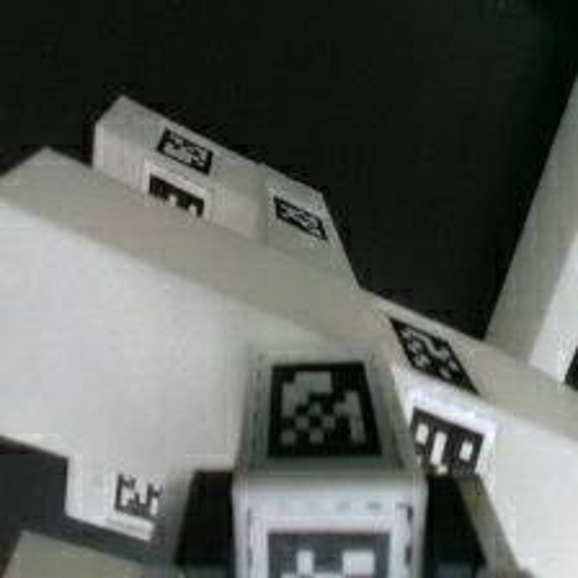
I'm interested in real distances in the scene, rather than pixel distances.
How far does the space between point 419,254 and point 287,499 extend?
0.162 m

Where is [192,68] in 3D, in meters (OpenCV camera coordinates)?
(-0.045, -0.054, 0.180)

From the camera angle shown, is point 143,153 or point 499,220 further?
point 499,220

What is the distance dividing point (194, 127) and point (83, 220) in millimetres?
93

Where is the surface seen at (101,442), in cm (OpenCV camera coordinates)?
(-4.9, 2.3, 10.5)

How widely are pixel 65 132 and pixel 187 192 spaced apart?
62 mm

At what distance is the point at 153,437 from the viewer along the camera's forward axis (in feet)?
0.349

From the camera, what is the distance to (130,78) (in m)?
0.180

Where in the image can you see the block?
(323,427)

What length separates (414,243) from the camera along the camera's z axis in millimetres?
210

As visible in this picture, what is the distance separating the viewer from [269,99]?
186 millimetres

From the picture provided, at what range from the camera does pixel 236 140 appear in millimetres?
189

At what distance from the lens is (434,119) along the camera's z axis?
197mm

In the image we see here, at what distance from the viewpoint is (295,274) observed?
12.4 cm

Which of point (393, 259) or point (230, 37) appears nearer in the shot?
point (230, 37)

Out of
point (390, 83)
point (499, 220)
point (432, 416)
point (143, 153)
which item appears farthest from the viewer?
point (499, 220)

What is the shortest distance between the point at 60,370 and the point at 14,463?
14.7 centimetres

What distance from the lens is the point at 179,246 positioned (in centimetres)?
10.8
